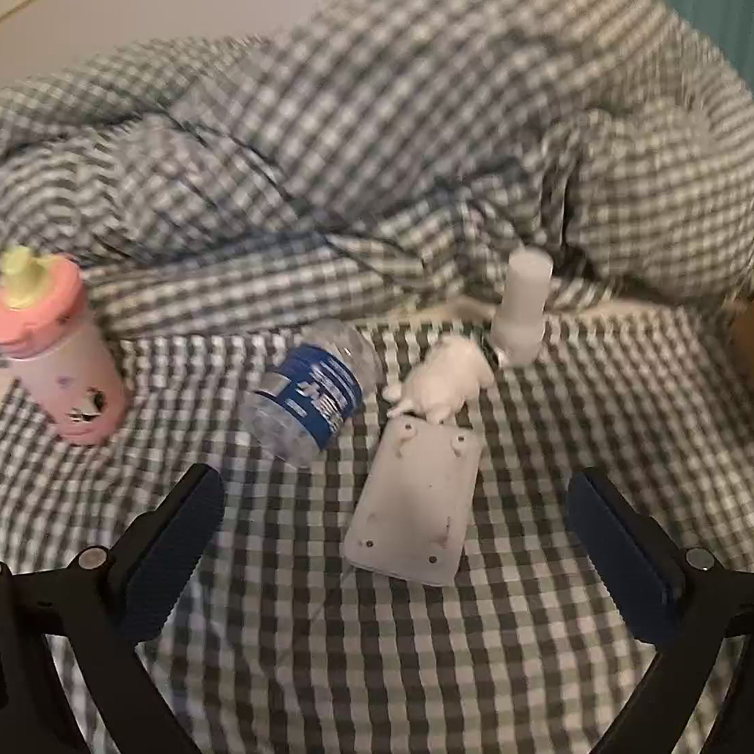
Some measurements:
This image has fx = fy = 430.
Query: What's the 3D distance the checked sheet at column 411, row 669 to the pink cup at column 58, row 347? In centimeters, please.
Result: about 29.1 cm
Query: Any idea how wide the white bottle is? In centimeters, please.
Result: about 3.4 cm
Query: Please compare the white flat plate and the white bottle and say which is nearer to the camera.
Result: the white flat plate
